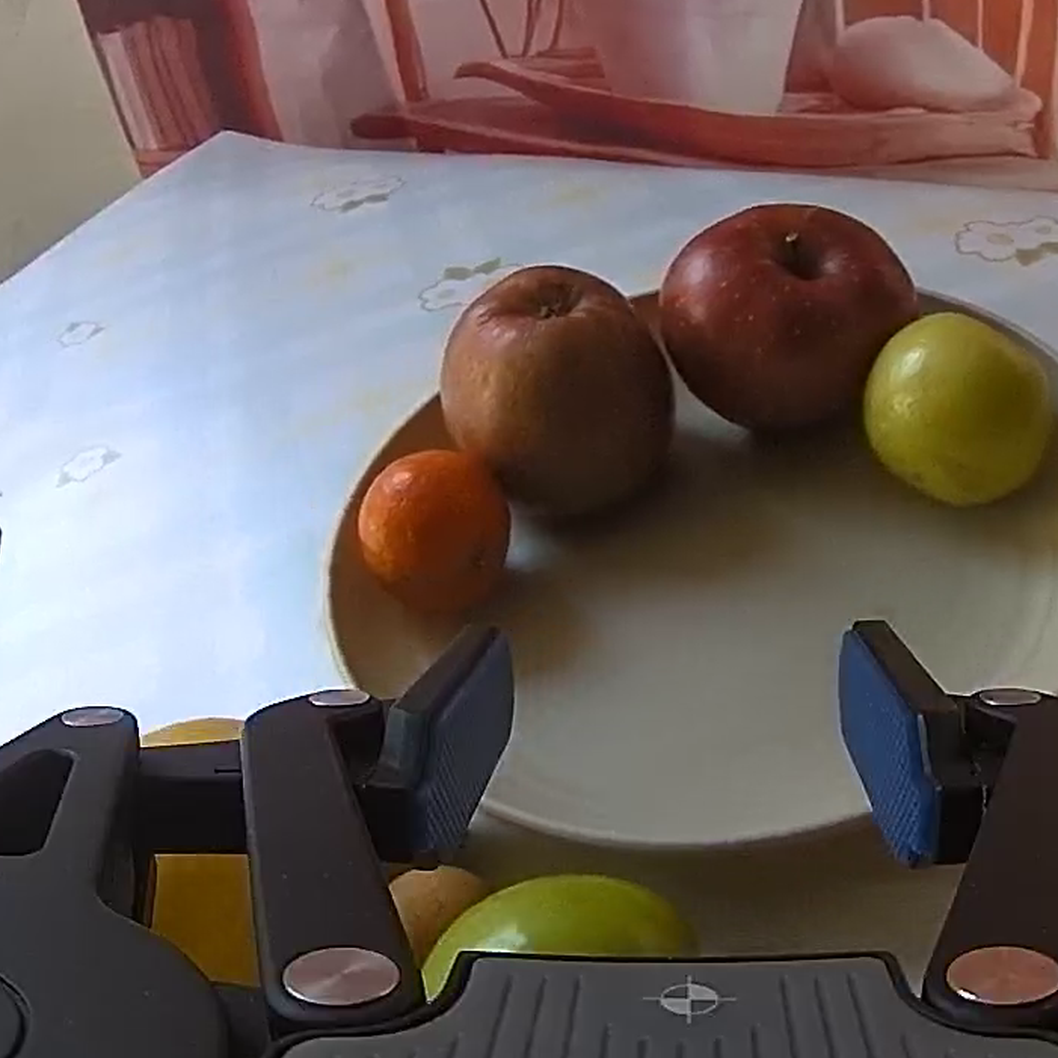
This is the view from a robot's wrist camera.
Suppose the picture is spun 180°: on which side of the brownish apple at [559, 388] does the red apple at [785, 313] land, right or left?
left
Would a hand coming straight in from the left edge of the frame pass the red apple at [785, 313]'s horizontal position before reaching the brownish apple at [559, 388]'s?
no
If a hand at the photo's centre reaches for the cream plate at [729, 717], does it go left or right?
right
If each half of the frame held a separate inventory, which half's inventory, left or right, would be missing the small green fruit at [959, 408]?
left
